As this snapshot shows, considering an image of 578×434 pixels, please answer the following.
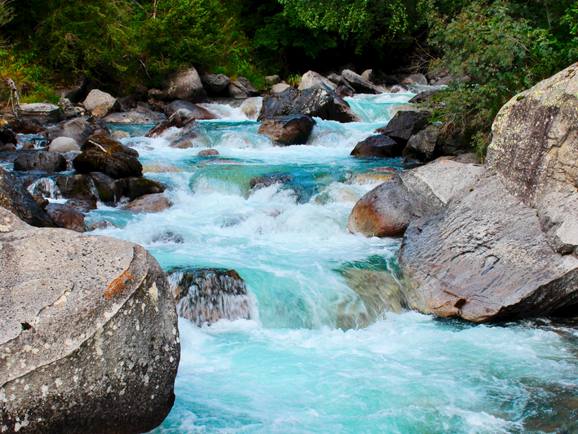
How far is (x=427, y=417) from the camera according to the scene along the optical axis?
5.04m

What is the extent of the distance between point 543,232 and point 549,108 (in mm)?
1819

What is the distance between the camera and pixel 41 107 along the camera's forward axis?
58.0ft

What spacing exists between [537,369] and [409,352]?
52.9 inches

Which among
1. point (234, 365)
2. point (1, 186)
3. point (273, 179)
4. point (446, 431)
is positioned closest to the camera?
point (446, 431)

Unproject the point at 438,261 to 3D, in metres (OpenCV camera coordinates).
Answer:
(2.09, 0.62, 7.85)

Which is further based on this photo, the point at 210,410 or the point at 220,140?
the point at 220,140

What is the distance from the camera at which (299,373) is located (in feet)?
19.3

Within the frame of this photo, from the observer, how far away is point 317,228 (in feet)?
32.7

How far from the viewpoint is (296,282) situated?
7.81m

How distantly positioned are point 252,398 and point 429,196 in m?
5.17

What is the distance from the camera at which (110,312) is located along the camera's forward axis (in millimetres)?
4097

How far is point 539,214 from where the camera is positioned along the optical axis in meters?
7.64

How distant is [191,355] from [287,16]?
80.8 feet

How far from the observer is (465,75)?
39.1 ft

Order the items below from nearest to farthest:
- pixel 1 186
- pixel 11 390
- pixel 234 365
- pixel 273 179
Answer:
pixel 11 390, pixel 234 365, pixel 1 186, pixel 273 179

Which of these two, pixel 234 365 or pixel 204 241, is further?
pixel 204 241

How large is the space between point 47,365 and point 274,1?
91.9 feet

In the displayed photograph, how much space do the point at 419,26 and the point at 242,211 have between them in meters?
18.0

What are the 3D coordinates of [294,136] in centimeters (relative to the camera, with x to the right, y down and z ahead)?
(17, -236, 1673)

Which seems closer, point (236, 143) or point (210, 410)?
point (210, 410)

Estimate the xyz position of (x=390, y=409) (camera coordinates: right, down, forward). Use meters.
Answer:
(0.95, 1.79, 5.19)

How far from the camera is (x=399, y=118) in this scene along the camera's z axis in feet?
52.2
